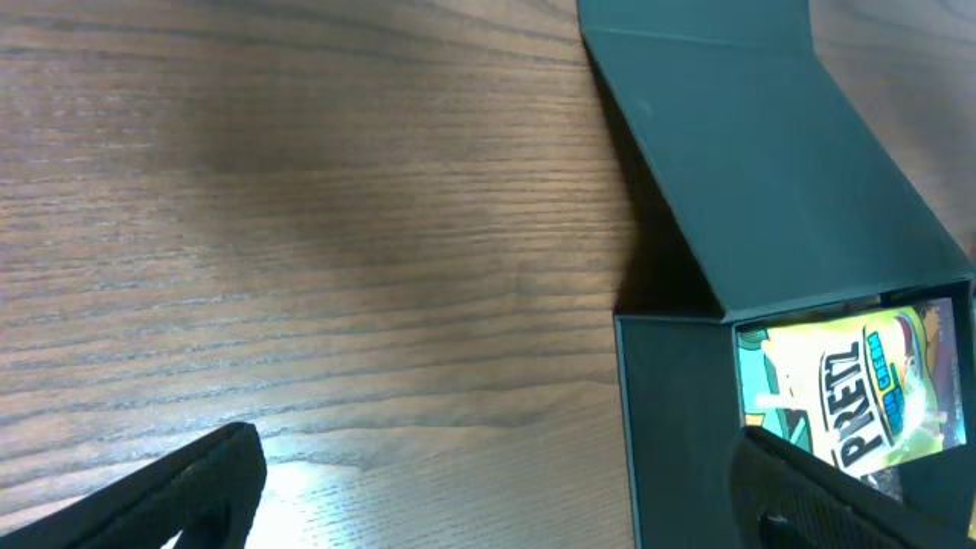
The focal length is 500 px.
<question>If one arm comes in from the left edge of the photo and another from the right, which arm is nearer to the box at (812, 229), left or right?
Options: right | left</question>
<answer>right</answer>
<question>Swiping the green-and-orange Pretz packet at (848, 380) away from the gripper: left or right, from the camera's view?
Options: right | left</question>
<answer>right</answer>
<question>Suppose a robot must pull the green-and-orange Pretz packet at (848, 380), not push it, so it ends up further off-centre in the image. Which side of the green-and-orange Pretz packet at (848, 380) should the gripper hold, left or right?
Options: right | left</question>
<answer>right</answer>
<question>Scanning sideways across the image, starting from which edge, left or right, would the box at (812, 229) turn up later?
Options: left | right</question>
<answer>left</answer>
